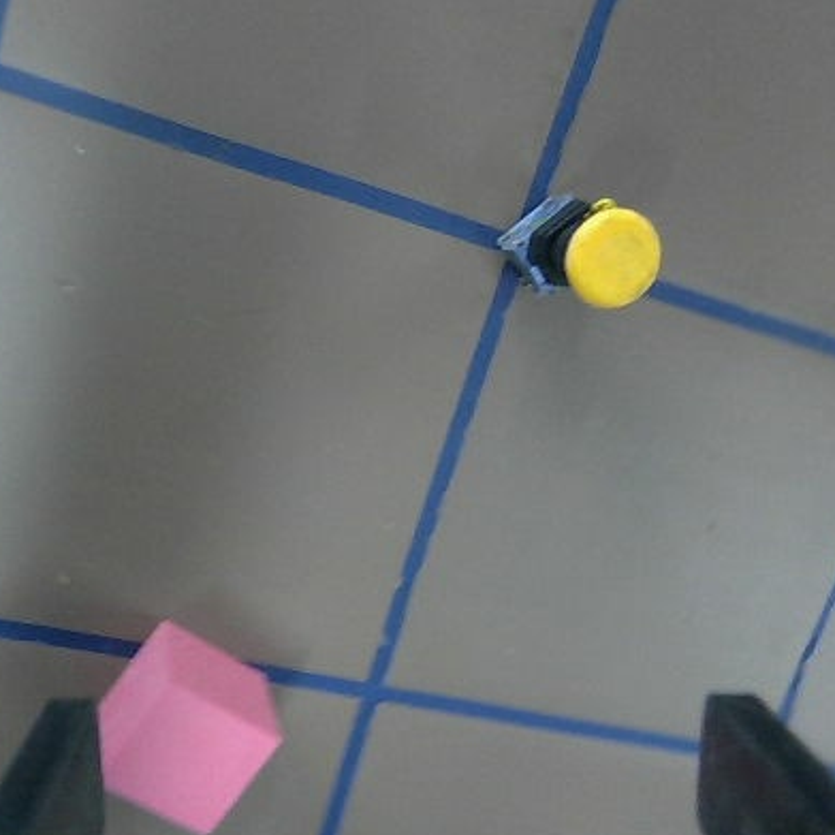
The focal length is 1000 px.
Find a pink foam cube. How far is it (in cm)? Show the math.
Pixel: (188, 718)
Endpoints: (142, 807), (227, 656)
Size in pixels = √((227 − 142)² + (807 − 656)²) = 173 px
Physical size ≈ 7.8 cm
Distance = focal length × physical size ÷ size in pixels = 1000 × 7.8 ÷ 173 = 45.1 cm
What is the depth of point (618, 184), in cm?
45.3
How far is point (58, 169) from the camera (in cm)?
40.8
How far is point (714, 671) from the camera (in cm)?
55.0
